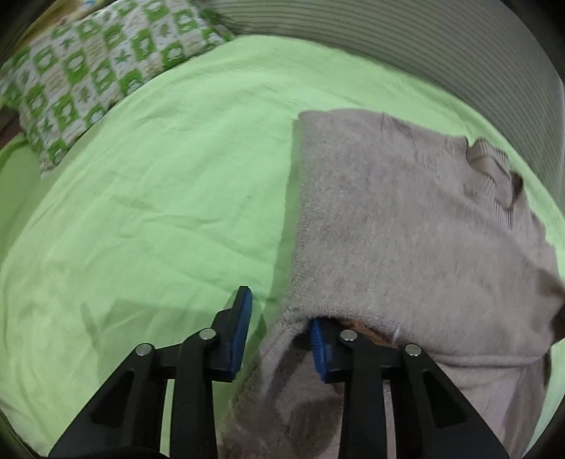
Input: in the picture how much farther away the surface at [382, 185] is than the surface at [216, 343]
Report lengths in cm. Format: JSON
Output: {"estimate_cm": 6.3}
Input: Please determine how far apart the surface at [174, 200] and the surface at [346, 310] are. Report lengths in cm. Format: JSON
Output: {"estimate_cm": 13.8}
Input: Tell which is farther away: the surface at [346, 310] or the surface at [257, 251]. Format: JSON
Output: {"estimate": "surface at [257, 251]"}
Input: Say which is nearer to the lens: the surface at [363, 253] or the surface at [174, 200]. Format: JSON
Output: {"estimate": "surface at [363, 253]"}
Input: please estimate depth for the surface at [403, 327]
Report lengths in cm. Format: JSON
Output: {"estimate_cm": 9.8}
Input: How far apart, point to point, are the surface at [257, 251] and the surface at [403, 327], in cm? Format: JSON
Output: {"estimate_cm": 9.7}
